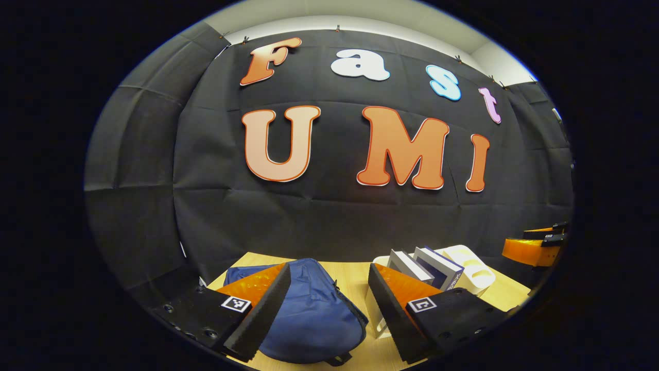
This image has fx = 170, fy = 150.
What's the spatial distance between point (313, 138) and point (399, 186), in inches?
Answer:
~14.3 in
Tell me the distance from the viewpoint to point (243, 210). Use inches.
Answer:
~23.4 in
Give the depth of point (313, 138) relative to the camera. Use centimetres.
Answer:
~52.4 cm
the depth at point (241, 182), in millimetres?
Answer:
~573 mm
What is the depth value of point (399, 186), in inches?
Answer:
~22.2 in
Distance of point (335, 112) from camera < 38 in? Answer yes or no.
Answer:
yes
